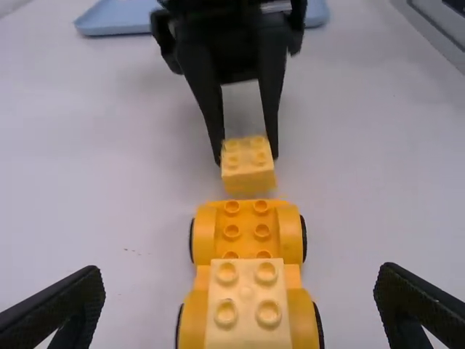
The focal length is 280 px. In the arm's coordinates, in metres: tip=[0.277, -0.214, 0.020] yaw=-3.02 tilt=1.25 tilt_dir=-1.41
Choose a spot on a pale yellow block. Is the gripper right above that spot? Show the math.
Pale yellow block: at (247, 313)
Going straight down, the gripper lands at: (246, 304)
Gap right in the picture: about 0.001 m
Gap up in the picture: about -0.003 m
Picture right, in the arm's axes = (cos(yaw), sin(yaw)) = (cos(-3.02), sin(-3.02)) = (-0.993, -0.121)
Picture up, in the arm's axes = (-sin(yaw), cos(yaw)) = (0.121, -0.993)
Move = gap right * picture right + gap up * picture up = 0.001 * (-0.993, -0.121) + (-0.003) * (0.121, -0.993) = (-0.001, 0.003) m
Goal = tip + move = (0.277, -0.214) + (-0.001, 0.003) = (0.276, -0.211) m
Length of the move = sqrt((-0.001)^2 + 0.003^2) = 0.003 m
Lined up (within 0.02 m)? 0.003 < 0.02, so yes
